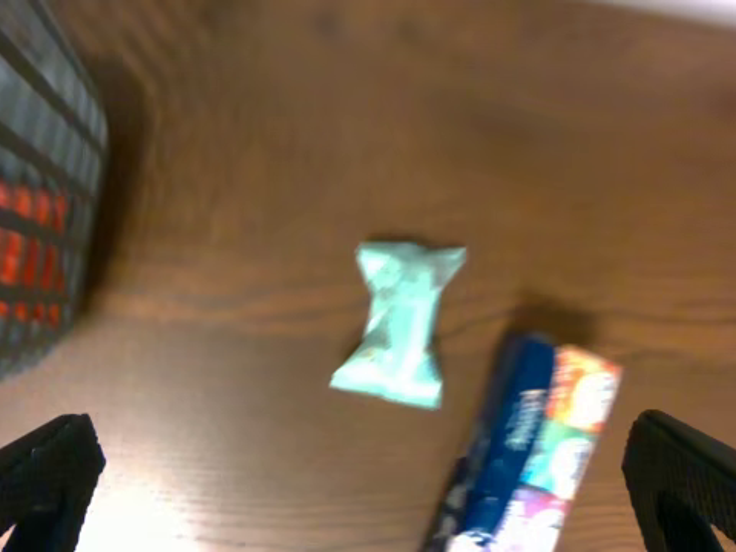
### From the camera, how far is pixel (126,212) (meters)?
0.397

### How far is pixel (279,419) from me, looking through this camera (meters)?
0.396

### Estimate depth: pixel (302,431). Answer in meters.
0.397

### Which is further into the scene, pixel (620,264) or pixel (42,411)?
pixel (620,264)

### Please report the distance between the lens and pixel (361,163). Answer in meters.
0.424

